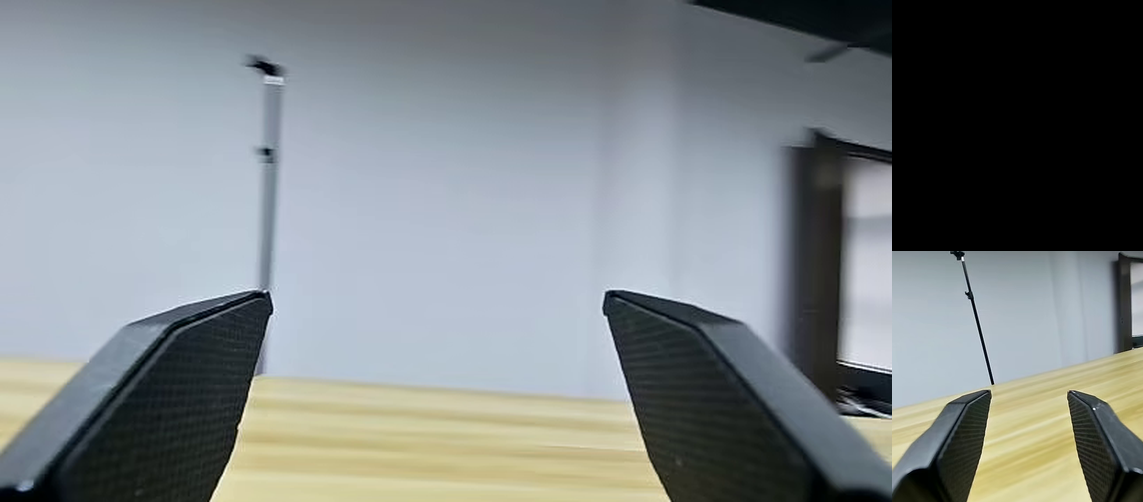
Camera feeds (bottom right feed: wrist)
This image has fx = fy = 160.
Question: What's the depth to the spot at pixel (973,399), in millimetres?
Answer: It's about 80 millimetres away.

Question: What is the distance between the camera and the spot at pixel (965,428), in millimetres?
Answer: Roughly 68 millimetres from the viewpoint.

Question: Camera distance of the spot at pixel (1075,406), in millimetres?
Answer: Roughly 83 millimetres.

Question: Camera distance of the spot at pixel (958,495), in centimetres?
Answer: About 6.2 centimetres from the camera.

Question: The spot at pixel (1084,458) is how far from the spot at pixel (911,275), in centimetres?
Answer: roughly 198.0 centimetres

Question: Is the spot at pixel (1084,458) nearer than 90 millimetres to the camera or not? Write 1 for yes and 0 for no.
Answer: 1

